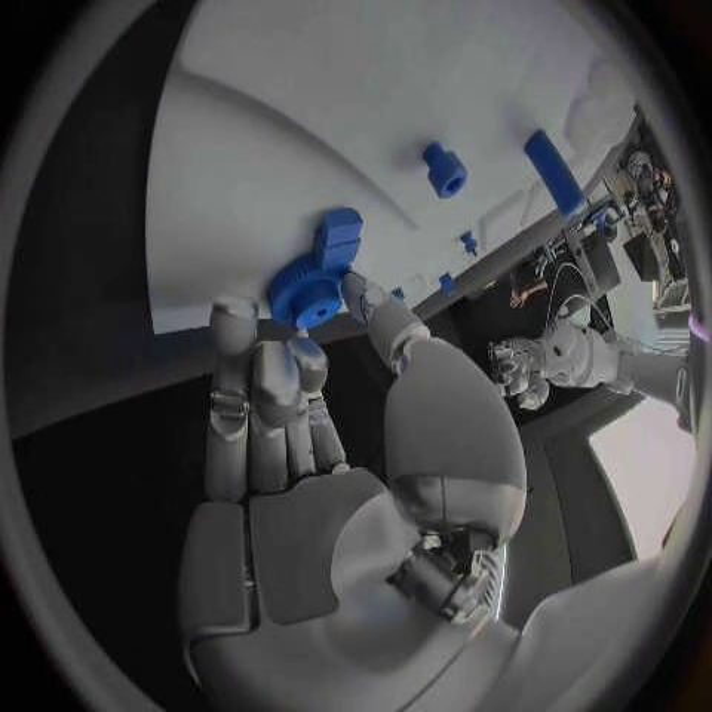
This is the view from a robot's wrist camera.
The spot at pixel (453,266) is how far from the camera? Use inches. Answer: Roughly 10.1 in.
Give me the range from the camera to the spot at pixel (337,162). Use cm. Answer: 6.3 cm, roughly.
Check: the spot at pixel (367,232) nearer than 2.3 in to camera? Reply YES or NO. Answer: NO
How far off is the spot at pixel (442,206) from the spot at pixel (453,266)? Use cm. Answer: I get 18.0 cm.
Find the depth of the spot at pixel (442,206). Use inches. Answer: Estimated at 4.1 in.
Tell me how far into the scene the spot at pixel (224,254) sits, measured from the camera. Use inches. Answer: 3.0 in.
